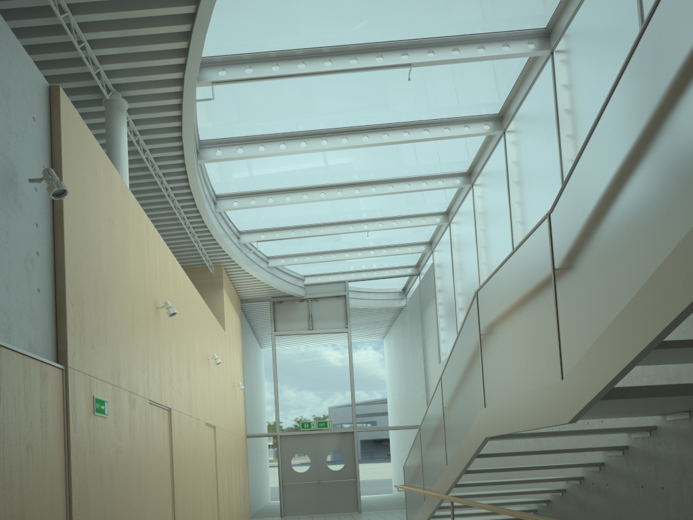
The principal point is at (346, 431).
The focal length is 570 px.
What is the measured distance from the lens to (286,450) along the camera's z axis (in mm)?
14826

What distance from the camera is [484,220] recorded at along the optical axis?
956 cm

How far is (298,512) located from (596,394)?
12317mm

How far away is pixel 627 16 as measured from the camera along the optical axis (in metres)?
5.20

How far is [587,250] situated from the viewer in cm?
295

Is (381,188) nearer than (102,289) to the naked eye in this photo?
No

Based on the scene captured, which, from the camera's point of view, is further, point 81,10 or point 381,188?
point 381,188

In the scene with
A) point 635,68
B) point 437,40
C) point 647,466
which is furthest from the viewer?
point 437,40

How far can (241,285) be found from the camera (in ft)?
44.7

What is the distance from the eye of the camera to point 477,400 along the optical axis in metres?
5.05

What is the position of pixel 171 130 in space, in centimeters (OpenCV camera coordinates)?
(-211, -364, 693)

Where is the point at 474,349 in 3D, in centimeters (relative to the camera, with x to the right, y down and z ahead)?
(113, -72, 505)

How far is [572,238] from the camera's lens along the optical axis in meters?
3.11

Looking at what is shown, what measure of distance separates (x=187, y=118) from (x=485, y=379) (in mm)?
4704

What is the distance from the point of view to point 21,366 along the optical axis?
3.47 meters

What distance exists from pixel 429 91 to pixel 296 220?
4276 mm

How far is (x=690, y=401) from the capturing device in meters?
3.53

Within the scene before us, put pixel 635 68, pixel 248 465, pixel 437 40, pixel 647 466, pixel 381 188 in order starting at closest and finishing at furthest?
pixel 635 68 < pixel 647 466 < pixel 437 40 < pixel 381 188 < pixel 248 465

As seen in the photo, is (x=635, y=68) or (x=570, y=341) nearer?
(x=635, y=68)

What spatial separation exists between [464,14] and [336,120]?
2246 millimetres

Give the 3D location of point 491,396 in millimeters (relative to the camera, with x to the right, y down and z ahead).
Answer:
(1174, -289, 4650)

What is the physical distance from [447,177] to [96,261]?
7.31 meters

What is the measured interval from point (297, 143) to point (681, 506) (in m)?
6.85
